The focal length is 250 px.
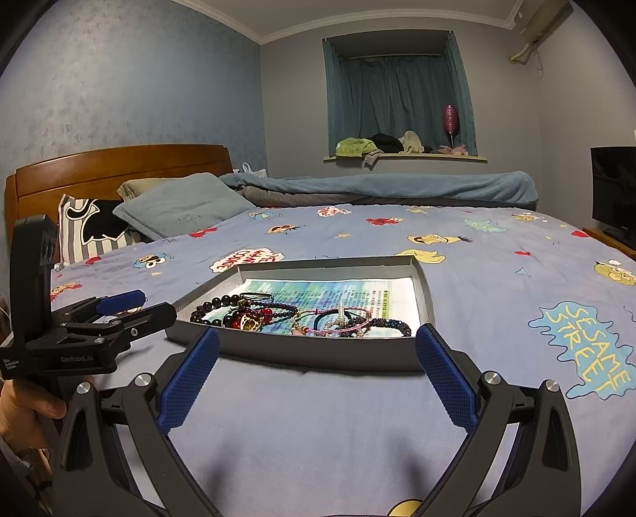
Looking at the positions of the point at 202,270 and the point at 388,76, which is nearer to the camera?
the point at 202,270

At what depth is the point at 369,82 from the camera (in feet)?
7.695

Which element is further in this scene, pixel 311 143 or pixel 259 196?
pixel 311 143

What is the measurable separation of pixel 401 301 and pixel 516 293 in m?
0.165

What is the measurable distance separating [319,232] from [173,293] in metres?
0.448

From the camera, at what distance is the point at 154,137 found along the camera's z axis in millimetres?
1202

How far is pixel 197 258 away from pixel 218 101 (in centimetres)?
187.1

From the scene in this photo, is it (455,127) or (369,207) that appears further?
(455,127)

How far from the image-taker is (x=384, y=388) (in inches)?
6.20

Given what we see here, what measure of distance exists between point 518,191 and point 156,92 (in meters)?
2.224

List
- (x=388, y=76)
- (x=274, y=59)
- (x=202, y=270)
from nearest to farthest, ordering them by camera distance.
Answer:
(x=202, y=270), (x=274, y=59), (x=388, y=76)

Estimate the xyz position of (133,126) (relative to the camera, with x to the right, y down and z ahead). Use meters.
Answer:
(-1.123, -0.832, 1.027)

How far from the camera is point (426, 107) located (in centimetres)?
223.8

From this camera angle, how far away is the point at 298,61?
1.992 meters

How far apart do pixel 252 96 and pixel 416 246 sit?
251.2cm

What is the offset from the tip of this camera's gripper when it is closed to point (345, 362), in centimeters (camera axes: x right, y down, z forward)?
(2.3, 4.4, 5.2)

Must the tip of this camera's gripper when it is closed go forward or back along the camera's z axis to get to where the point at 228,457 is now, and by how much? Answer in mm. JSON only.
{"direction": "back", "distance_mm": 19}

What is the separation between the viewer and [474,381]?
2.53 inches

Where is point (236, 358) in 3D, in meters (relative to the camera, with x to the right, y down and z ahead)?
(-0.075, 0.093, 0.213)

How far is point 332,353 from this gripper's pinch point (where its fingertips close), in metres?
0.064

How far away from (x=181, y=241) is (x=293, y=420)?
0.733m

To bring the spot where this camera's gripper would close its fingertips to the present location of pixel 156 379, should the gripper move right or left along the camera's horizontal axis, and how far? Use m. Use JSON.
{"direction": "left", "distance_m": 0.056}

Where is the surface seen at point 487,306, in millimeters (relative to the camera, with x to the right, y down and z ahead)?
(200, 52, 230)

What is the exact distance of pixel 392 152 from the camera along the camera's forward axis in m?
2.138

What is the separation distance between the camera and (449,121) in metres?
2.069

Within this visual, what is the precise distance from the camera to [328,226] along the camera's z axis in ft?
2.578

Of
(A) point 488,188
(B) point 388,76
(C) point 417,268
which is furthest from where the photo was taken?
(B) point 388,76
